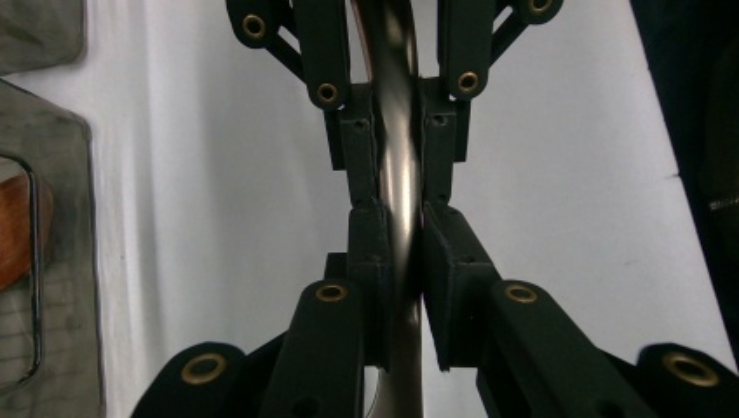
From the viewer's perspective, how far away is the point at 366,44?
9.6 centimetres

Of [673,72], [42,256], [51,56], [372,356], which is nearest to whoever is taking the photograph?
[372,356]

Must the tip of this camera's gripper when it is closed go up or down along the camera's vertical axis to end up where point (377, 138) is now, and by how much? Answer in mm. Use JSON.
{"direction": "up", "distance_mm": 25}

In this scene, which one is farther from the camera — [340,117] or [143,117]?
[143,117]

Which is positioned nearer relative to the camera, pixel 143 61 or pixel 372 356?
pixel 372 356

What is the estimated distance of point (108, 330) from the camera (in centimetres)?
17.2

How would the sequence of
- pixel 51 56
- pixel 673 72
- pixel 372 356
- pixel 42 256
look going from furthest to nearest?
pixel 673 72
pixel 51 56
pixel 42 256
pixel 372 356

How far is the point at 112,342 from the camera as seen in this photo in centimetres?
17.1

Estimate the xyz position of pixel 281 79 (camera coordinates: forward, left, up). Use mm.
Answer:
(184, 43, 63)

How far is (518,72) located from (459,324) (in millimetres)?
145

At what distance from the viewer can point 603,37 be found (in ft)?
0.582

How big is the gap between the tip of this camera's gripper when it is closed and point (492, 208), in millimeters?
73

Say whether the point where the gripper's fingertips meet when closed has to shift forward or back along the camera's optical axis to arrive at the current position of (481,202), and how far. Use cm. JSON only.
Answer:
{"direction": "forward", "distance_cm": 5.7}

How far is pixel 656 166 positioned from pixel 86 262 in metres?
0.259

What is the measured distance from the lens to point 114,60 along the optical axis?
7.48 inches

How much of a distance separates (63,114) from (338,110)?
15.6cm

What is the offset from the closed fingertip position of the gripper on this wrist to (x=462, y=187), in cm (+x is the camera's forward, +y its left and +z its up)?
(5.8, -3.3, 1.7)

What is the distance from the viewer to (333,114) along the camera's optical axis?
0.310 feet

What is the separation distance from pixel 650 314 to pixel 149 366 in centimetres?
22.1

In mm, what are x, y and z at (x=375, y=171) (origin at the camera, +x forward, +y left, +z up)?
(97, -2, 10)

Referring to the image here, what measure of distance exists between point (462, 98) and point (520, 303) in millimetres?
46

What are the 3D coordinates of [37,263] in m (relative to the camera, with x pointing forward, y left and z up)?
(0.145, 0.129, -0.021)

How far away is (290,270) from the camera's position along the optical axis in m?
0.171

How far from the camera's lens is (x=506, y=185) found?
171 mm

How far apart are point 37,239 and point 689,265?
26.9cm

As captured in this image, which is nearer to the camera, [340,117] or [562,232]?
[340,117]

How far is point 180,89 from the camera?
18.6 centimetres
